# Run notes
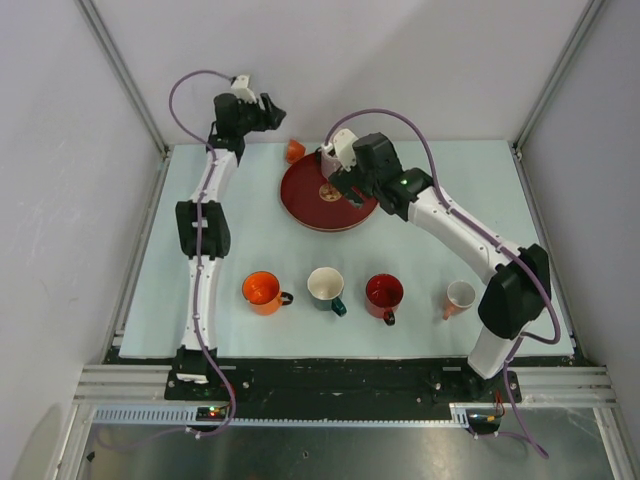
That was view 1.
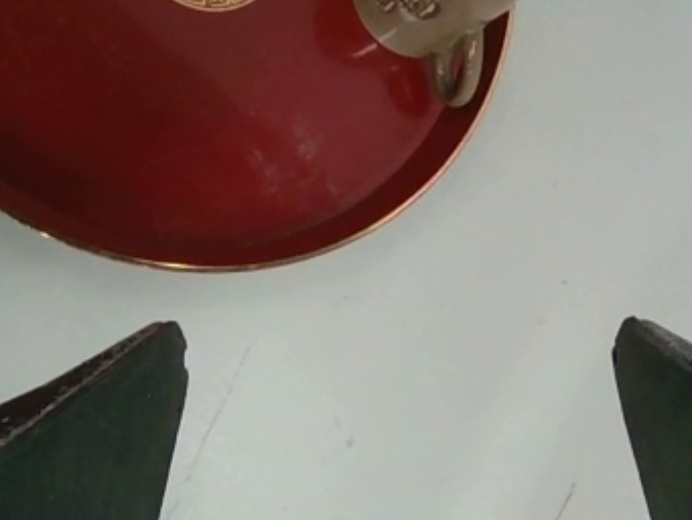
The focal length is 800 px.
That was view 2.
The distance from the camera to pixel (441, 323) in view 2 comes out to 0.401 meters.
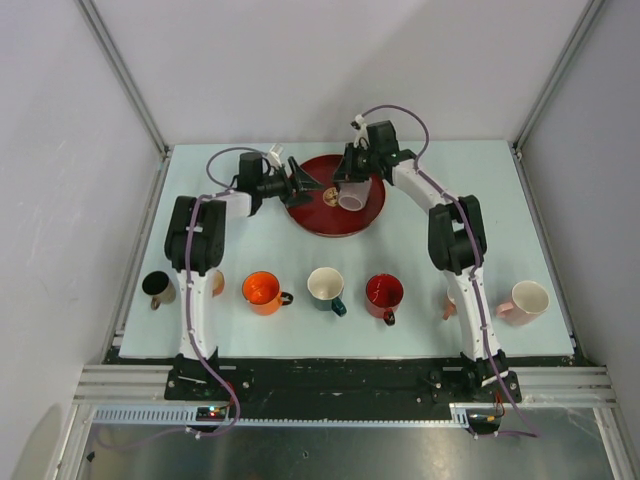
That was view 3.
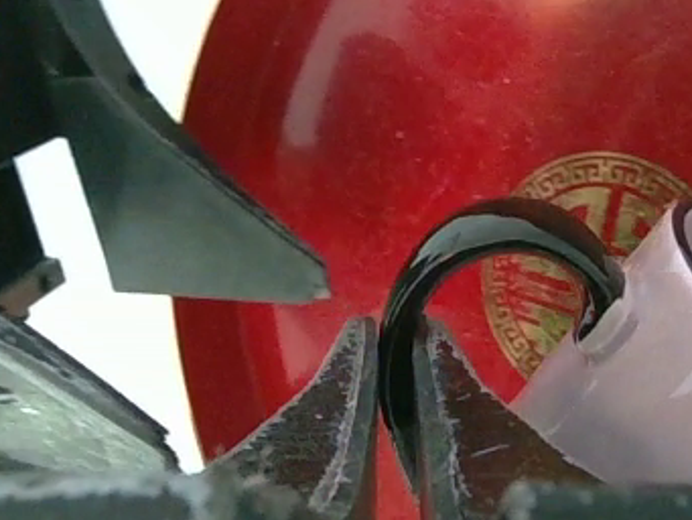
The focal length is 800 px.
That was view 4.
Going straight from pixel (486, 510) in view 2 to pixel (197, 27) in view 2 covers 0.278 meters.
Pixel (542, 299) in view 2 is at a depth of 0.425 meters.
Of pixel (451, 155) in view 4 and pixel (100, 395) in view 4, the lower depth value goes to pixel (100, 395) in view 4.
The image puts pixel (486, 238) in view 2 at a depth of 0.411 meters.
